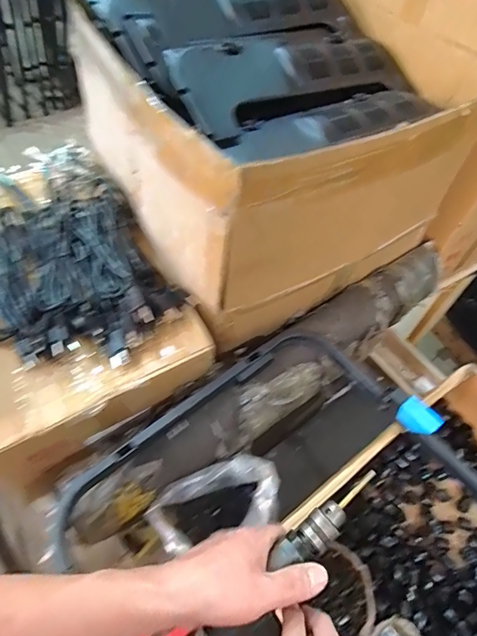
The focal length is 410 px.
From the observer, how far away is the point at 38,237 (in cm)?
71.8

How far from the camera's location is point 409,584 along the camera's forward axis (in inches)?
26.17

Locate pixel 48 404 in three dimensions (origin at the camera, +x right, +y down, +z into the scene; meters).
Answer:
(-0.259, 0.117, 0.573)

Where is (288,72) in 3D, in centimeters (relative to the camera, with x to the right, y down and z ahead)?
(8.0, -39.8, 65.0)

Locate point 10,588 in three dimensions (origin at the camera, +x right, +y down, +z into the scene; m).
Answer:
(-0.187, 0.221, 0.351)

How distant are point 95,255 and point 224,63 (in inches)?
14.18

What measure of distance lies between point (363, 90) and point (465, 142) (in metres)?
0.195

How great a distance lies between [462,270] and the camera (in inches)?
44.71

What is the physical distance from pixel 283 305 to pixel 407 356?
43.7cm

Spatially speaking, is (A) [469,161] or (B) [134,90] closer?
(B) [134,90]

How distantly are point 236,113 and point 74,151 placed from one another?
1.296 feet

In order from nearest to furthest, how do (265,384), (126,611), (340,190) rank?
(126,611) < (340,190) < (265,384)

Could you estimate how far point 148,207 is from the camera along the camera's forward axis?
0.691m

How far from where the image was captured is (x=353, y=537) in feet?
2.309

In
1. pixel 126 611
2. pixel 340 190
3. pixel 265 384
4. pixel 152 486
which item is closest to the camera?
pixel 126 611

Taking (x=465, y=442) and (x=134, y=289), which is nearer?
(x=134, y=289)

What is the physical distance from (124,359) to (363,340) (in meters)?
0.418

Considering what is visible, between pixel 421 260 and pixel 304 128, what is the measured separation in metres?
0.416

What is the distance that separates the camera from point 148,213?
0.697m

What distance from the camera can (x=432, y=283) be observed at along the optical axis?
87.2 centimetres

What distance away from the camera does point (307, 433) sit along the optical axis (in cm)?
92.2

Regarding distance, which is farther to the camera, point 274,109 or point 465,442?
point 465,442

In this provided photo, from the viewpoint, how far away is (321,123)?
634mm
